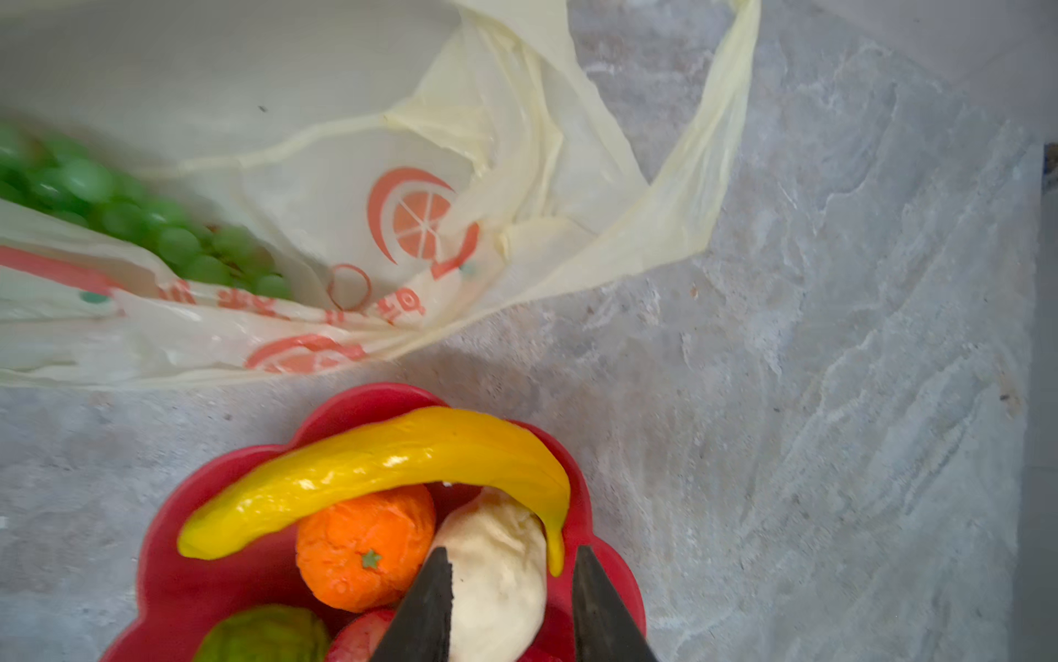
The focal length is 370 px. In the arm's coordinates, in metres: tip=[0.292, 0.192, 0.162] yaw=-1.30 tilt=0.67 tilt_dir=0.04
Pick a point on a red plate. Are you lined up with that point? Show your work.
Red plate: pixel (171, 572)
Where the gripper would land if it went straight down: (481, 489)
Offset right in the image: about -0.142 m
Offset up in the image: about -0.032 m
Image right, in the arm's axes = (cos(yaw), sin(yaw)) = (cos(-1.30), sin(-1.30)) = (0.267, -0.964)
Image up, in the arm's axes = (-sin(yaw), cos(yaw)) = (0.964, 0.267)
Move = offset right * image right + offset up * image up = -0.142 * (0.267, -0.964) + (-0.032) * (0.964, 0.267) = (-0.069, 0.128) m
New position = tip + move = (0.292, 0.192) + (-0.069, 0.128) = (0.223, 0.320) m
Distance to move = sqrt((-0.069)^2 + 0.128^2) = 0.145 m
Lined up (within 0.02 m)? 0.145 >= 0.02, so no
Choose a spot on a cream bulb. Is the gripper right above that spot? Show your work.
Cream bulb: pixel (492, 596)
Where the gripper would land if it went straight down: (481, 489)
Offset right in the image: about 0.004 m
Offset up in the image: about -0.041 m
Image right, in the arm's axes = (cos(yaw), sin(yaw)) = (cos(-1.30), sin(-1.30)) = (0.267, -0.964)
Image up, in the arm's axes = (-sin(yaw), cos(yaw)) = (0.964, 0.267)
Move = offset right * image right + offset up * image up = 0.004 * (0.267, -0.964) + (-0.041) * (0.964, 0.267) = (-0.038, -0.015) m
New position = tip + move = (0.292, 0.192) + (-0.038, -0.015) = (0.254, 0.177) m
Distance to move = sqrt((-0.038)^2 + (-0.015)^2) = 0.041 m
Lined up (within 0.02 m)? 0.041 >= 0.02, so no
